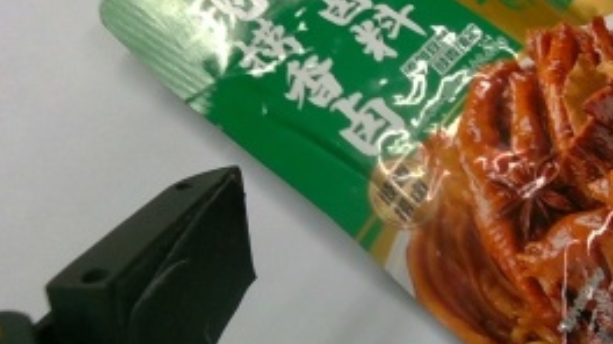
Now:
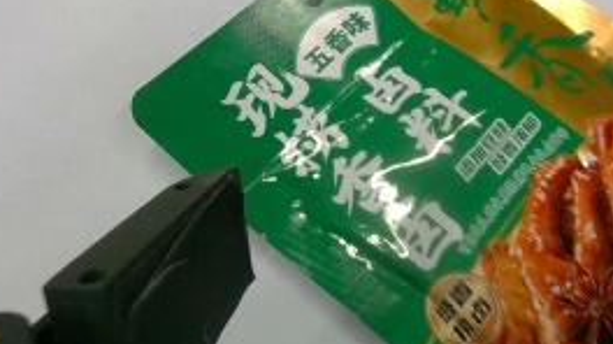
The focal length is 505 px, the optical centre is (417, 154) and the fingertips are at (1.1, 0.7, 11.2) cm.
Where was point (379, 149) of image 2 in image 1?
[330, 54]
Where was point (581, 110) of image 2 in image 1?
[521, 22]
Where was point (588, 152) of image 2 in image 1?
[526, 57]
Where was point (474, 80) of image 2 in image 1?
out of view
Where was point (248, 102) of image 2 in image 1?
[211, 13]
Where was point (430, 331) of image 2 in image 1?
[372, 211]
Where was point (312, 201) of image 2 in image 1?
[266, 97]
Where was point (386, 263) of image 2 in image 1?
[331, 150]
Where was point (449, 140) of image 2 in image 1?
[395, 46]
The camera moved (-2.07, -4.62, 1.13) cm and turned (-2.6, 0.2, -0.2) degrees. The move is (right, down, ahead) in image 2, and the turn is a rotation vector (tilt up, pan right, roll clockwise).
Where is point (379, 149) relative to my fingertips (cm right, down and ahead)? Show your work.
Match in image 1: (330, 54)
Lens distortion: small
Corrected for the turn = (330, 54) rotated by (2.6, -0.2, 0.2) degrees = (328, 30)
Shift in y = 30 - 149 = -119 px
Pixels from centre = 30 - 154 = -124 px
Depth = (focal length * move down - pixels from centre * move ahead) / shift = (505 * (-4.62) - (-124) * 1.13) / (-119) = (-2333.1 - (-140.12)) / (-119) = -2192.98 / (-119) = 18.4 cm
Right of the camera = (x - centre x) * depth / focal length = (379 - 417) * 18.4 / 505 = -1.4 cm
Down from the camera = (y - centre y) * depth / focal length = (149 - 154) * 18.4 / 505 = -0.2 cm
Offset = (right, down, depth) - fingertips = (-1.4, -0.2, 18.4) - (1.1, 0.7, 11.2) = (-2.5, -0.9, 7.2) cm
Between the fingers? no
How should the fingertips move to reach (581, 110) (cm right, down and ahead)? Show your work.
Match in image 1: (521, 22)
Lens distortion: small
Corrected for the turn = (521, 22) rotated by (2.6, -0.2, 0.2) degrees = (521, -2)
Shift in y = -2 - 110 = -112 px
Pixels from centre = -2 - 154 = -156 px
Depth = (focal length * move down - pixels from centre * move ahead) / shift = (505 * (-4.62) - (-156) * 1.13) / (-112) = (-2333.1 - (-176.28)) / (-112) = -2156.82 / (-112) = 19.3 cm
Right of the camera = (x - centre x) * depth / focal length = (581 - 417) * 19.3 / 505 = 6.3 cm
Down from the camera = (y - centre y) * depth / focal length = (110 - 154) * 19.3 / 505 = -1.7 cm
Offset = (right, down, depth) - fingertips = (6.3, -1.7, 19.3) - (1.1, 0.7, 11.2) = (5.2, -2.4, 8.1) cm
Between the fingers? no
